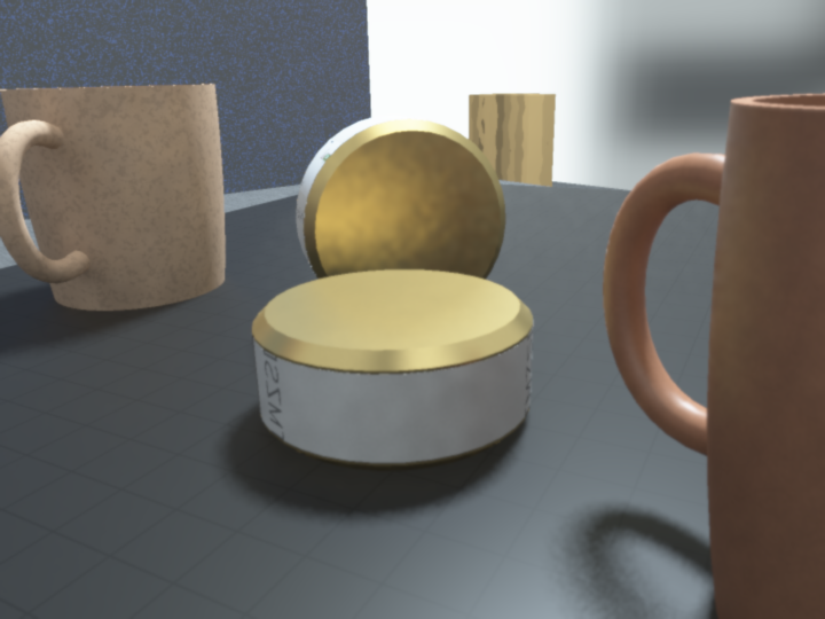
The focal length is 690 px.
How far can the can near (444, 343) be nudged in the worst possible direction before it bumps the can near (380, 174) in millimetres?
approx. 26 millimeters
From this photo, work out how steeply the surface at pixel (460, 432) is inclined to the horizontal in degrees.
approx. 90°
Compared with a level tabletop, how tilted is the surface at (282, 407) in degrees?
approx. 90°
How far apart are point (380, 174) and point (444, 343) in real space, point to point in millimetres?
approx. 110 millimeters
